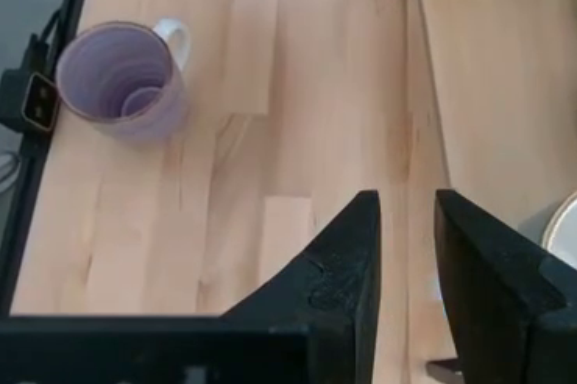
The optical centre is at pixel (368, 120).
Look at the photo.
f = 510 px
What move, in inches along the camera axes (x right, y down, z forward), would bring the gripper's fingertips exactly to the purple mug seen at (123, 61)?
[-8.6, -2.8, 12.9]

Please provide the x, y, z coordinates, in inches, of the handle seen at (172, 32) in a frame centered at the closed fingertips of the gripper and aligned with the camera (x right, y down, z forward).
[-6.7, -3.7, 12.3]

